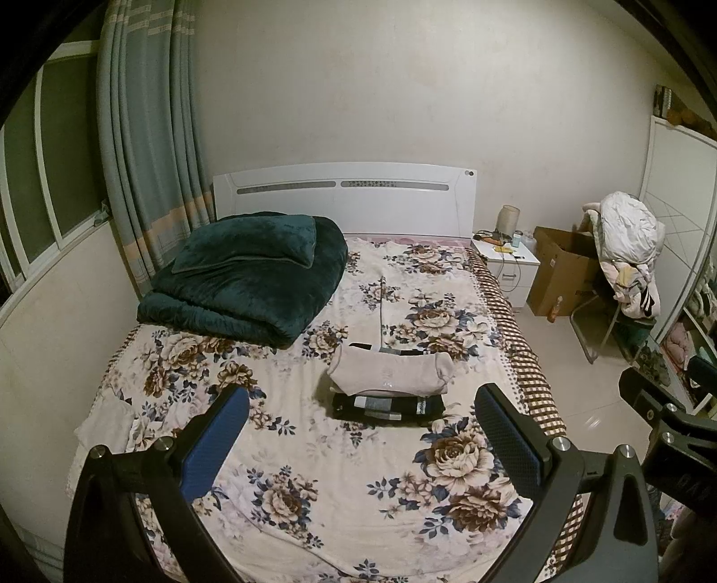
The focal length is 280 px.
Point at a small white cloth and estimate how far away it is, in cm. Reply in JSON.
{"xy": [372, 373], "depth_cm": 71.5}
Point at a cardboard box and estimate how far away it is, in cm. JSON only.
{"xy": [568, 268], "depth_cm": 147.1}
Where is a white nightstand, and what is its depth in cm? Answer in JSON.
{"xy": [516, 270], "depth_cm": 155.4}
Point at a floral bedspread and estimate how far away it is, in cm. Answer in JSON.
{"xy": [312, 497], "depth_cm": 54.2}
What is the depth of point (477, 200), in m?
1.65
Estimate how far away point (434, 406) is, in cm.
66.7
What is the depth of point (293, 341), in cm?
94.5
